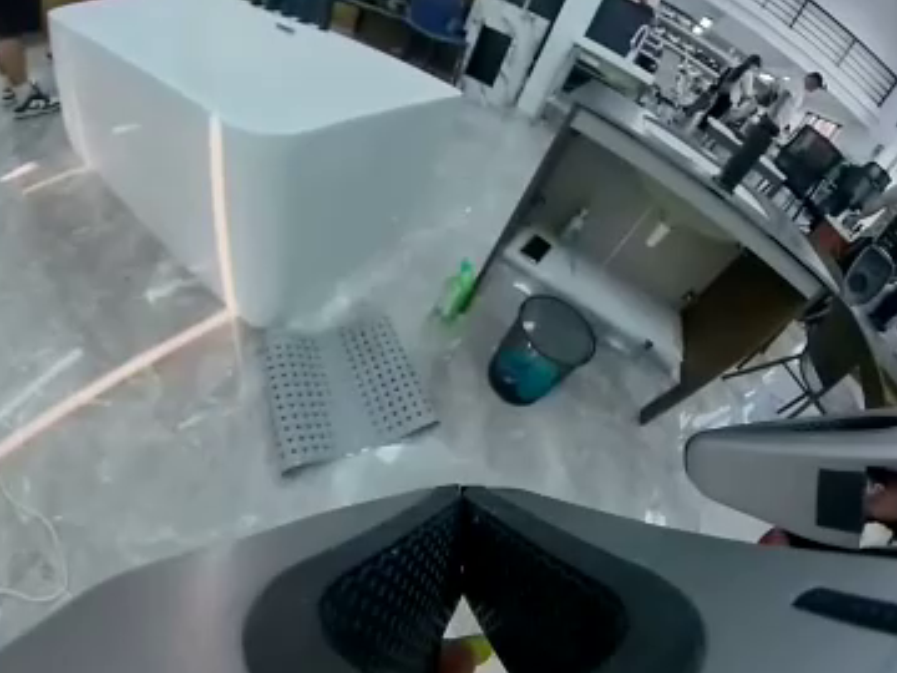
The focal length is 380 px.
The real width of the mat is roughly 0.375 metres.
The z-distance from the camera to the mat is 0.931 metres.
